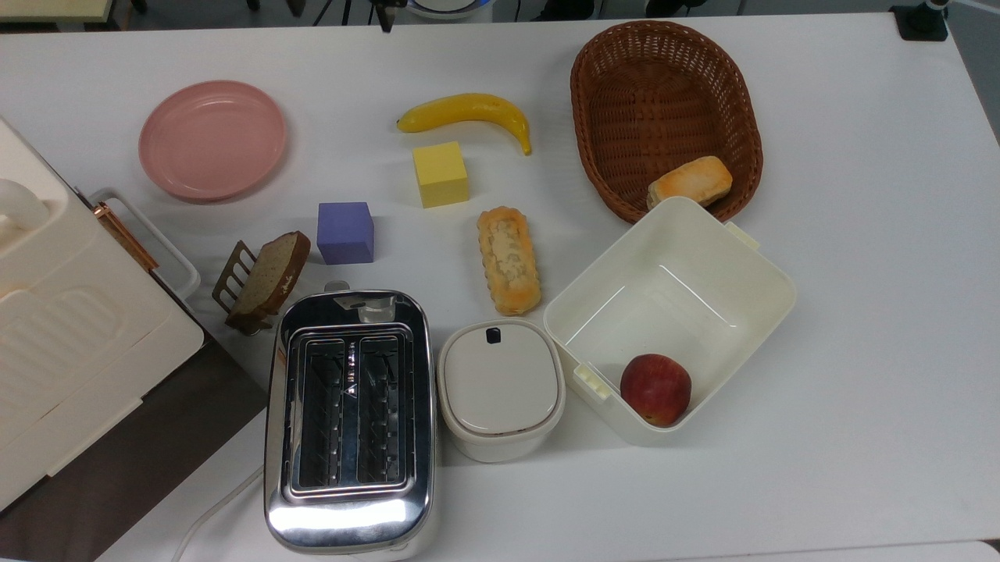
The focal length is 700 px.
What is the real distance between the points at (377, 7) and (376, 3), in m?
0.005
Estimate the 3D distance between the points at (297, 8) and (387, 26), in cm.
9.3
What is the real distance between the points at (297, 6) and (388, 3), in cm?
10.4
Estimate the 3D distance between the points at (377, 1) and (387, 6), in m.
0.014
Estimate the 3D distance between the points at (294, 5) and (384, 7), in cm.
10.1
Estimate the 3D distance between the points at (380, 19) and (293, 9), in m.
0.092
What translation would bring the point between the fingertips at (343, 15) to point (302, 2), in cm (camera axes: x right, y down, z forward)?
-4.1, -1.3, 0.2
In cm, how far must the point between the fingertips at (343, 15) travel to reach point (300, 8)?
4.3
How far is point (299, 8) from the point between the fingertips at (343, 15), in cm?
4.4
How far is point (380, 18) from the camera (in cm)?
66.1
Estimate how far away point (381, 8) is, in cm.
64.5
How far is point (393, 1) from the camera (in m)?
0.631
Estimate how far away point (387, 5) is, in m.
0.648
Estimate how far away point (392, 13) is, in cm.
66.3
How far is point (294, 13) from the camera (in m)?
0.687
